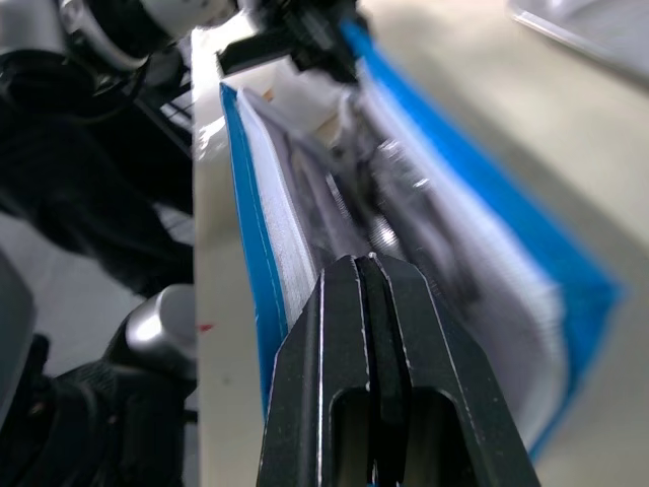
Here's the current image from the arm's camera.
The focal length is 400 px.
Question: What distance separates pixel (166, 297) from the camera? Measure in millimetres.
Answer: 382 mm

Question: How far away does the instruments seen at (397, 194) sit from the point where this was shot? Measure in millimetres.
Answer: 154 mm

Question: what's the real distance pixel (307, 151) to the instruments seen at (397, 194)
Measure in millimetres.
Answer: 51 mm

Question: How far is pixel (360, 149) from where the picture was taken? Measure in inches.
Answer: 7.2 in

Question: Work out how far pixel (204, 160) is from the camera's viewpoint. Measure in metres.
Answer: 0.296 m

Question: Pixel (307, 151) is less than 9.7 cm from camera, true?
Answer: No

